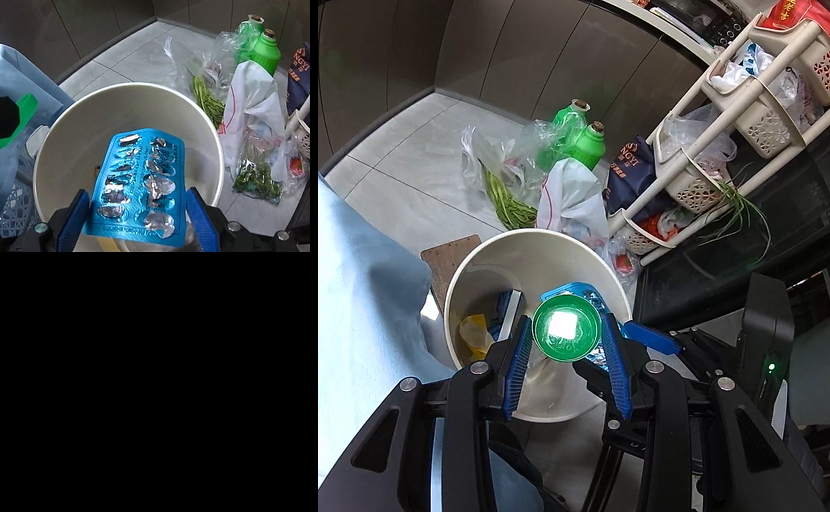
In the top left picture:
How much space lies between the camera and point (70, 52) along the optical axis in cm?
93.1

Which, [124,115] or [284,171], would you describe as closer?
[124,115]

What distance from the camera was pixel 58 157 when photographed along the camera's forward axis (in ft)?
0.654

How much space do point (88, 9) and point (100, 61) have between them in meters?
0.347

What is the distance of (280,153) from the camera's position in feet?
1.741

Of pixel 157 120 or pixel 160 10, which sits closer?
pixel 157 120

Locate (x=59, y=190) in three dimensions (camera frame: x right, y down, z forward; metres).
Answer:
(-0.116, 0.077, 0.188)

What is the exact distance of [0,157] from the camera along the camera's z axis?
12.0 cm

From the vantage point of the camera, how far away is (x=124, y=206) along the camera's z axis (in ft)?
0.337

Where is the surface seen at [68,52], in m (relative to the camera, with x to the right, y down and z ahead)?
(-0.498, -0.451, 0.920)

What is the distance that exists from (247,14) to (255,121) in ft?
2.041

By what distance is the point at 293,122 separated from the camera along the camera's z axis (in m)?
0.475

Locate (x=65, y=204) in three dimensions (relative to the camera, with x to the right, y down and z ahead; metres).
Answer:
(-0.110, 0.095, 0.188)

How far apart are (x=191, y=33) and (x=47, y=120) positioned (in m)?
1.197

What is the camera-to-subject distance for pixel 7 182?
114mm

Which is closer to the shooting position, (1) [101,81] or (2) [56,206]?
(2) [56,206]

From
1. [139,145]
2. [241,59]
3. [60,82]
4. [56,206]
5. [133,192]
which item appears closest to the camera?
[133,192]

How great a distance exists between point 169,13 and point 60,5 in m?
0.767

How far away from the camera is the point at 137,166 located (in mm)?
122

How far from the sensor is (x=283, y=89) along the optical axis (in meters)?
0.805

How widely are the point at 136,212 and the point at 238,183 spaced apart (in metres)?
0.552

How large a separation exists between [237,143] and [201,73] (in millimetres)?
359

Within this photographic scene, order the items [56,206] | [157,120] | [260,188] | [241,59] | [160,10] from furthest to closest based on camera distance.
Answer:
1. [160,10]
2. [241,59]
3. [260,188]
4. [157,120]
5. [56,206]
